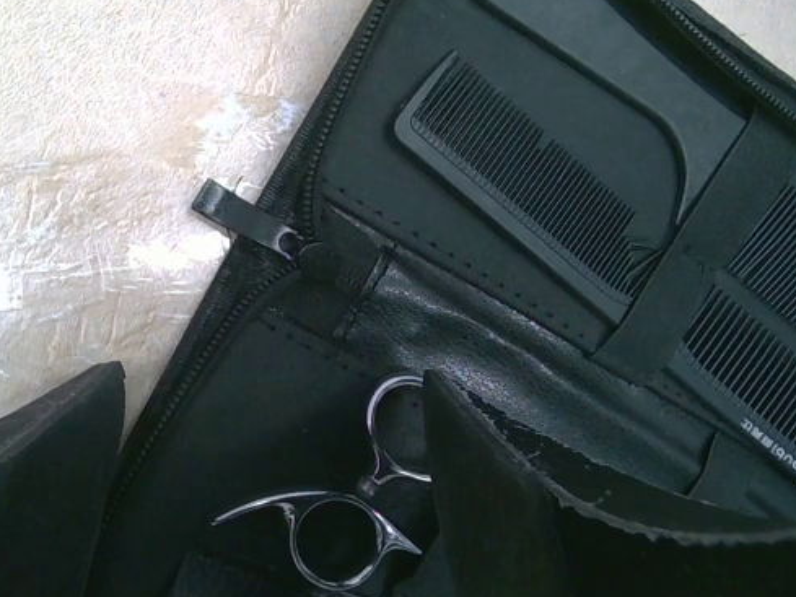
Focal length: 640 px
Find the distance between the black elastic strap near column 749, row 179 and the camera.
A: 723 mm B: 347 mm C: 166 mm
C
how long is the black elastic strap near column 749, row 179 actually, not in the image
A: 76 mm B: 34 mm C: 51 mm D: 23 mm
A
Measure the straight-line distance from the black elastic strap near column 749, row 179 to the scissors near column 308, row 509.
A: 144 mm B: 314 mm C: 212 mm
A
